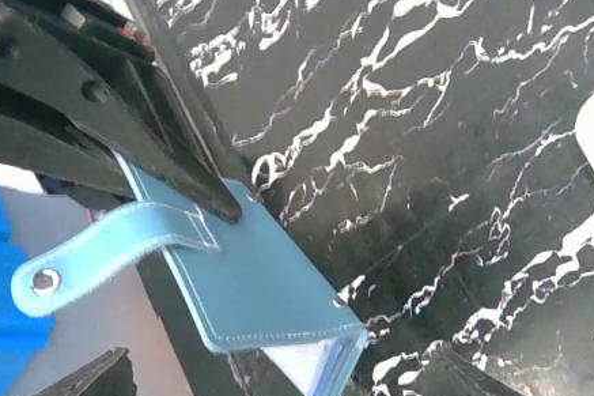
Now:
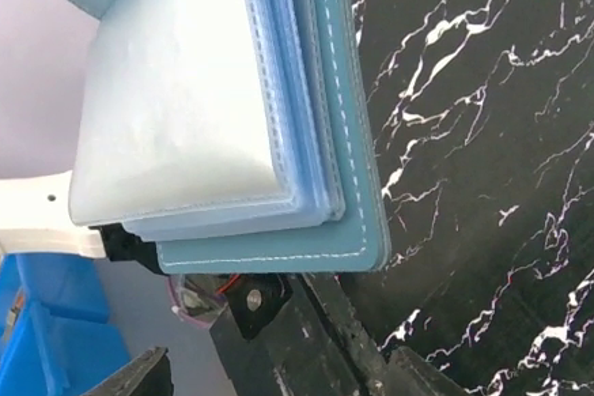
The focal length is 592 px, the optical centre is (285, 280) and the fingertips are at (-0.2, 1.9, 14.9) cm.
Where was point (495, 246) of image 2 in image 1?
[443, 229]
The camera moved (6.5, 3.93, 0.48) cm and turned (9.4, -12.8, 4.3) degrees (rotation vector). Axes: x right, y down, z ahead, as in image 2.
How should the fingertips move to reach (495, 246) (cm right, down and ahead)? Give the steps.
In image 1: (443, 229)
Lens distortion: small
With the camera's turn undone = (443, 229) rotated by (-9.4, 12.8, -4.3) degrees = (595, 308)
Disparity in x = 595 - 495 = 100 px
Pixels from centre = 595 - 285 = 310 px
Depth = (focal length × move right - pixels from centre × move ahead) / disparity = (592 × 6.5 - 310 × 0.48) / 100 = (3848 - 148.8) / 100 = 3699.2 / 100 = 37.0 cm
Right of the camera = (x - centre x) × depth / focal length = (495 - 285) × 37.0 / 592 = 13.1 cm
Down from the camera = (y - centre y) × depth / focal length = (246 - 280) × 37.0 / 592 = -2.1 cm
Offset = (right, down, depth) - fingertips = (13.1, -2.1, 37.0) - (-0.2, 1.9, 14.9) = (13.3, -4.0, 22.1) cm
Is that point where the fingertips would close? no
